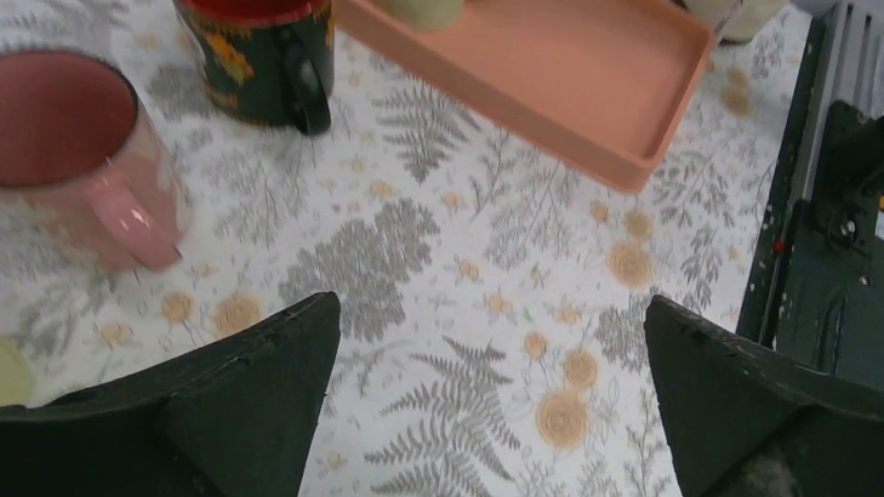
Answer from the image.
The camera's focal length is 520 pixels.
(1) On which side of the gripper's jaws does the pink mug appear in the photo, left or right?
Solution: Left
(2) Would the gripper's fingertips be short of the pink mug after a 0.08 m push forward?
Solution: Yes
